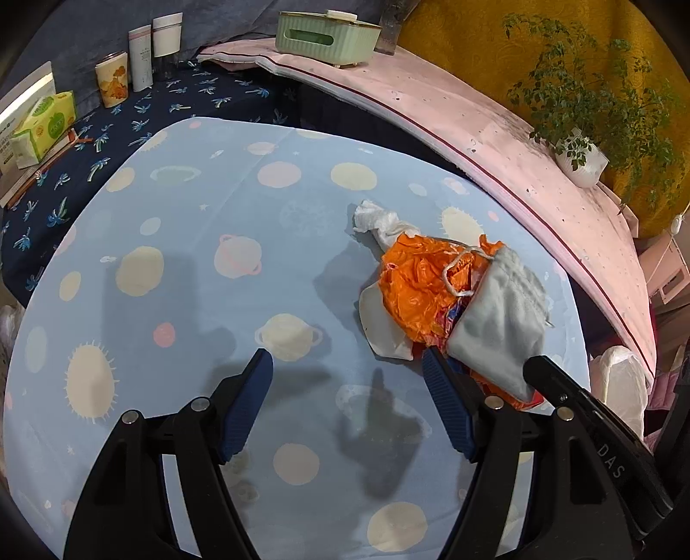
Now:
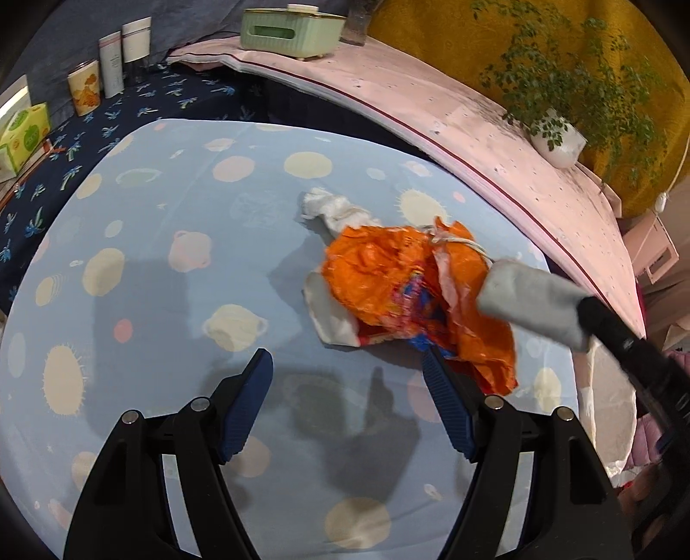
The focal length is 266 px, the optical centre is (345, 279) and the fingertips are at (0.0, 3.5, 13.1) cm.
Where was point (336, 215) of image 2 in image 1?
[388, 230]
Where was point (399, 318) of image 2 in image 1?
[439, 339]
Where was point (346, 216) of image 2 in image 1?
[398, 232]
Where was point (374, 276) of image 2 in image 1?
[423, 294]
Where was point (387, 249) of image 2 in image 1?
[438, 268]
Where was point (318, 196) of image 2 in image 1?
[368, 209]
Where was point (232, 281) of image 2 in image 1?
[284, 290]
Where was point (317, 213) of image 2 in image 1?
[371, 227]
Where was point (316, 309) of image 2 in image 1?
[370, 322]
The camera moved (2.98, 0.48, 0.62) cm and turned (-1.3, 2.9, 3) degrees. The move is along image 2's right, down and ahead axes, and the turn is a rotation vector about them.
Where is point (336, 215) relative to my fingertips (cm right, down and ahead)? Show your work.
Match in image 1: (388, 230)
Lens distortion: small
Corrected for the turn = (388, 230) rotated by (1.3, -2.9, -3) degrees = (372, 222)
Shift in x = 372 - 336 = 36 px
Pixels from centre = 372 - 345 = 27 px
Depth = (focal length * move right - pixels from centre * move ahead) / shift = (266 * 2.98 - 27 * 0.62) / 36 = (792.68 - 16.74) / 36 = 775.94 / 36 = 21.6 cm
Right of the camera = (x - centre x) * depth / focal length = (336 - 345) * 21.6 / 266 = -0.7 cm
Down from the camera = (y - centre y) * depth / focal length = (215 - 279) * 21.6 / 266 = -5.2 cm
From the fingertips = (right, down, depth) - fingertips = (-0.7, -5.2, 21.6) - (0.0, 3.5, 13.1) = (-0.7, -8.7, 8.5) cm
If I closed now, would that point be between the fingertips? no
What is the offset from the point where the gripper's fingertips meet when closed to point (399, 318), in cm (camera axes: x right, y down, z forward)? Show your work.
Match in image 1: (439, 339)
Lens distortion: too large to triangulate
Depth by eye: about 14.2 cm
Right of the camera = (x - centre x) * depth / focal length = (399 - 345) * 14.2 / 266 = 2.9 cm
Down from the camera = (y - centre y) * depth / focal length = (318 - 279) * 14.2 / 266 = 2.1 cm
From the fingertips = (right, down, depth) - fingertips = (2.9, 2.1, 14.2) - (0.0, 3.5, 13.1) = (2.9, -1.4, 1.1) cm
If I closed now, would that point be between the fingertips? maybe
